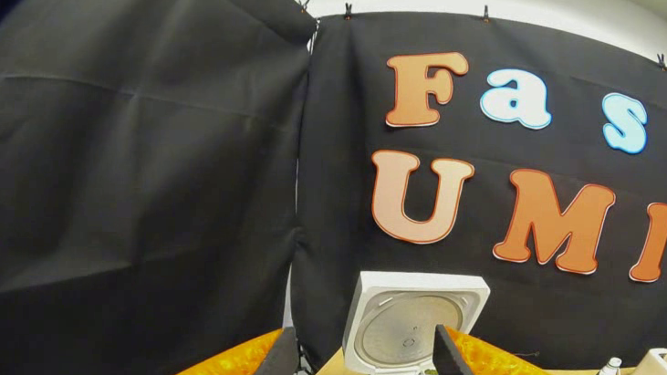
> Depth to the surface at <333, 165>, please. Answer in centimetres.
The camera is 118.7 cm from the surface at <333, 165>.
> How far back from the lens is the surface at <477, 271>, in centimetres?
It's roughly 83.4 cm from the lens.
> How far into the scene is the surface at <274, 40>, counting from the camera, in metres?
Its depth is about 1.000 m.
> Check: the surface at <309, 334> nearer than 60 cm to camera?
no
